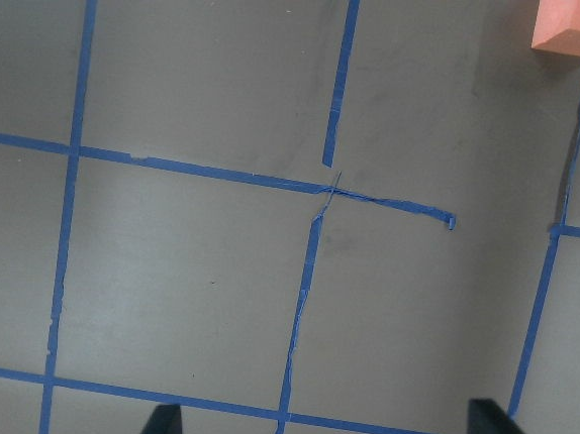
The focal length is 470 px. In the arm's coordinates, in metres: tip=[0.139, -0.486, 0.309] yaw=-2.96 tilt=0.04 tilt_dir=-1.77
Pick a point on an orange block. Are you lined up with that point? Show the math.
Orange block: at (572, 25)
Spot straight below the gripper: (297, 281)
Gap right in the image ≈ 0.228 m
Gap up in the image ≈ 0.218 m
Image right, in the arm's axes = (cos(yaw), sin(yaw)) = (cos(-2.96), sin(-2.96)) = (-0.984, -0.181)
Image up, in the arm's axes = (-sin(yaw), cos(yaw)) = (0.181, -0.984)
Move = gap right × image right + gap up × image up = 0.228 × (-0.984, -0.181) + 0.218 × (0.181, -0.984) = (-0.185, -0.256) m
Target = tip + move = (0.139, -0.486) + (-0.185, -0.256) = (-0.046, -0.742) m
Distance to move = √((-0.185)² + (-0.256)²) = 0.316 m
Lined up (within 0.02 m)? 0.316 ≥ 0.02, so no
